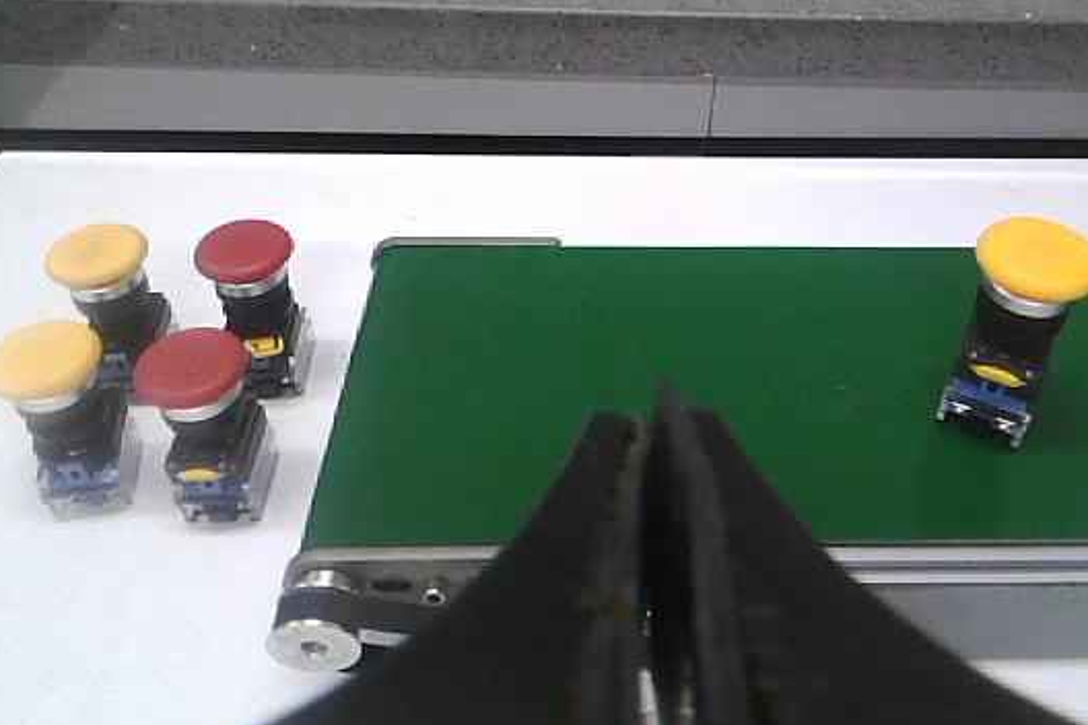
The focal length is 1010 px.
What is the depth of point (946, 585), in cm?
33.8
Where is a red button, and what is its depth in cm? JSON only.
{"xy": [246, 250], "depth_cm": 41.6}
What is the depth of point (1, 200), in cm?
55.3
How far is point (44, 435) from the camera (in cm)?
37.5
